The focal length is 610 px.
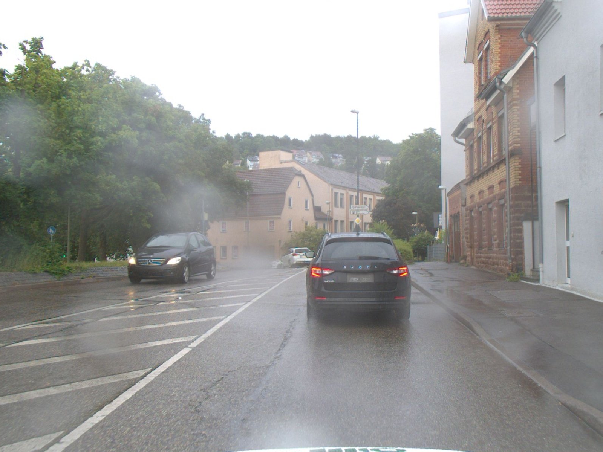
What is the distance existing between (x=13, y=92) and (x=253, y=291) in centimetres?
965

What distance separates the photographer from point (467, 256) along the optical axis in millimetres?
28430

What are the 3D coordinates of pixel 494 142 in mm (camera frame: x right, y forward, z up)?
(6842, 21330, 2831)

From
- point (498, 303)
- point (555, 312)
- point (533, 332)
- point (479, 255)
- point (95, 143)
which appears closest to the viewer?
point (533, 332)

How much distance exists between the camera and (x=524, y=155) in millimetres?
18368

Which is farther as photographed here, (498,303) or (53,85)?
(53,85)

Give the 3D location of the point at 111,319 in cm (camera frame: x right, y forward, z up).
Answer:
(-328, 1067, -154)

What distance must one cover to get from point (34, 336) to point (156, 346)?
2.08 m

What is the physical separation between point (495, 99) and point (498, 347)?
13992mm

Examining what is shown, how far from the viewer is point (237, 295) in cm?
1456

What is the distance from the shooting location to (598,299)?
11.5 m

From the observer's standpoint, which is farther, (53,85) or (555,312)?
(53,85)

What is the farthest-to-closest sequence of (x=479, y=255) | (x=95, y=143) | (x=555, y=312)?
(x=479, y=255)
(x=95, y=143)
(x=555, y=312)

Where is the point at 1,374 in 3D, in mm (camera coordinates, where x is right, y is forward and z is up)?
(-3202, 6641, -1510)

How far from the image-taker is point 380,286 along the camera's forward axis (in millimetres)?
9215

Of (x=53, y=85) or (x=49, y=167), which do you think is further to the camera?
(x=53, y=85)

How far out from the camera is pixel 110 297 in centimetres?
1420

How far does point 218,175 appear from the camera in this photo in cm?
4903

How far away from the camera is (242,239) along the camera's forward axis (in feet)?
250

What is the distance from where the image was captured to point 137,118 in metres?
25.7

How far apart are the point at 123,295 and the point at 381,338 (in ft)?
26.4

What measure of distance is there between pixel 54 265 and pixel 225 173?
29368 mm

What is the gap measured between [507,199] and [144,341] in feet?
46.1
